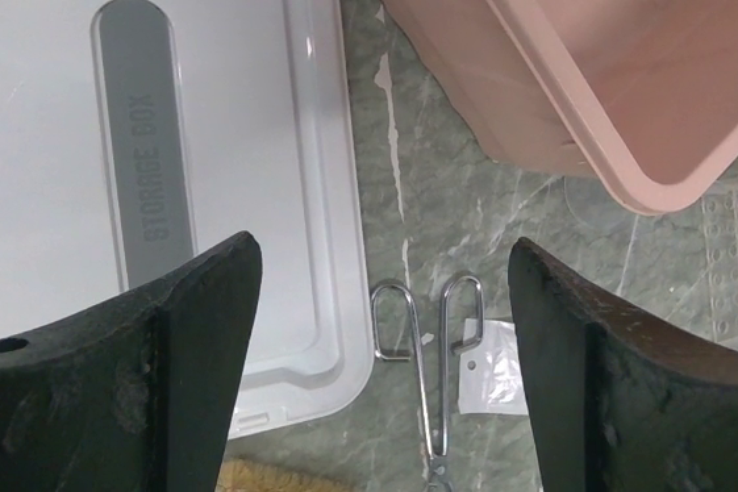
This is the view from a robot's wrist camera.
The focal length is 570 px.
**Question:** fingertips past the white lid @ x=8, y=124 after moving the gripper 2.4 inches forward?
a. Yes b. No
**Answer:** b

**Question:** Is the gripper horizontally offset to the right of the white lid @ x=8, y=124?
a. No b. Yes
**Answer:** b

